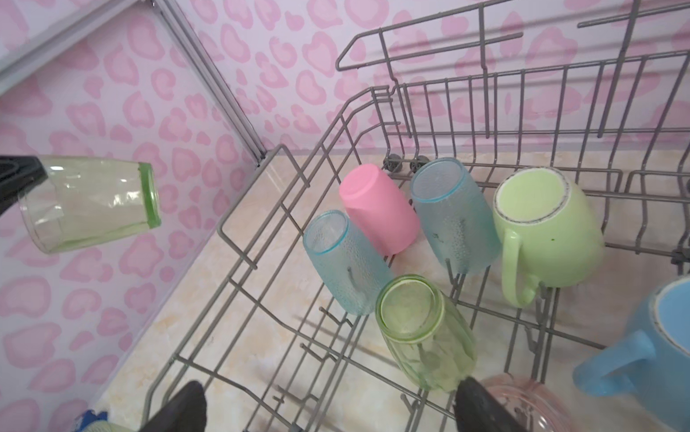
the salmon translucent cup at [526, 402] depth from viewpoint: 189 mm
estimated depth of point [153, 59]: 598 mm
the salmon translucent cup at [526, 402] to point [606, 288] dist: 234 mm
